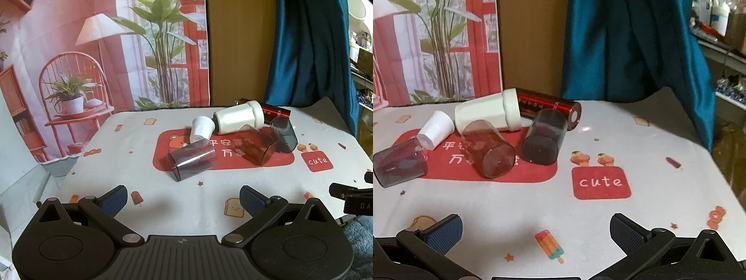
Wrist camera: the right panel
Between the amber cup located at (488, 148) and the blue curtain located at (632, 25), the lens is nearest to the amber cup.
A grasp on the smoky grey cup located at (545, 140) requires a jaw opening of about 6.2 centimeters.
In the real scene, the blue curtain located at (632, 25) and the amber cup located at (488, 148) are separated by 41.5 centimeters, point to point.
